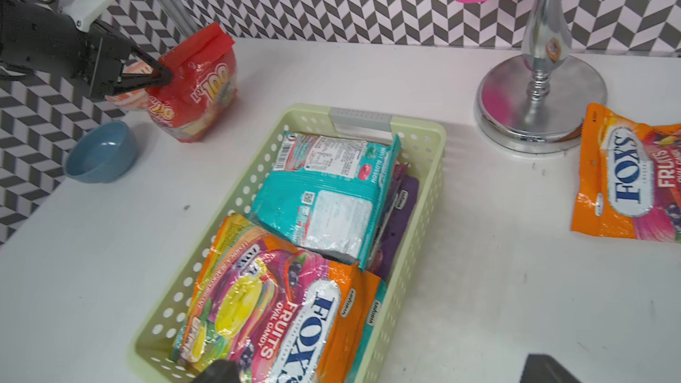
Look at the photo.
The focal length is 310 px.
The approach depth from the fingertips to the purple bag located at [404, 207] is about 25.6 centimeters.
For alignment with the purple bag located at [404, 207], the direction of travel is right.
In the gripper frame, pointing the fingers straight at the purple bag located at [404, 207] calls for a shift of 4.6 centimeters to the right and 9.4 centimeters down.
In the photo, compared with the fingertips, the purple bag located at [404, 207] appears higher.
